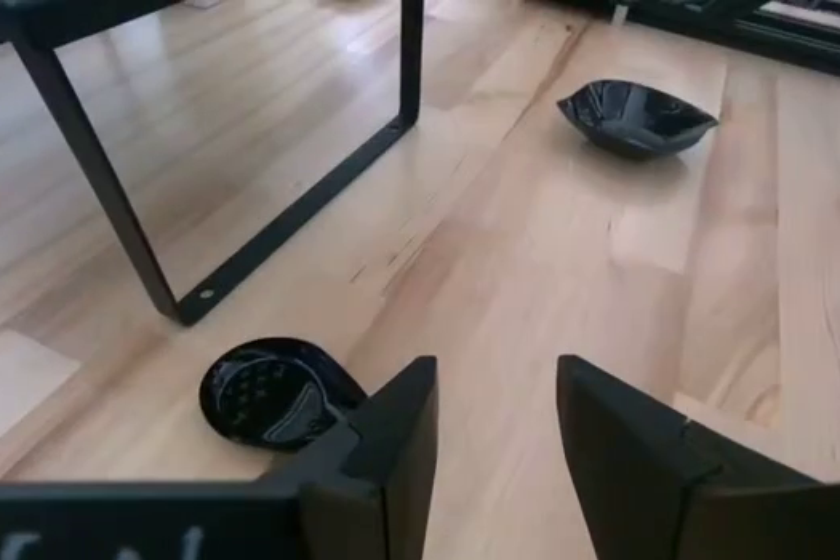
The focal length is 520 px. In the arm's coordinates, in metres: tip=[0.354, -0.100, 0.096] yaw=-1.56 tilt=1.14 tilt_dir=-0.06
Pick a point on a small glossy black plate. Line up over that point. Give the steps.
Small glossy black plate: at (636, 120)
Where the gripper would land: (438, 552)
Offset right in the picture: about 0.128 m
Offset up in the picture: about 0.277 m
Picture right, in the arm's axes = (cos(yaw), sin(yaw)) = (cos(-1.56), sin(-1.56)) = (0.011, -1.000)
Picture up, in the arm's axes = (-sin(yaw), cos(yaw)) = (1.000, 0.011)
Move = offset right * picture right + offset up * picture up = 0.128 * (0.011, -1.000) + 0.277 * (1.000, 0.011) = (0.278, -0.125) m
New position = tip + move = (0.354, -0.100) + (0.278, -0.125) = (0.632, -0.225) m
Distance to move = sqrt(0.278^2 + (-0.125)^2) = 0.305 m
Lined up to begin with (within 0.02 m)? 0.305 >= 0.02, so no
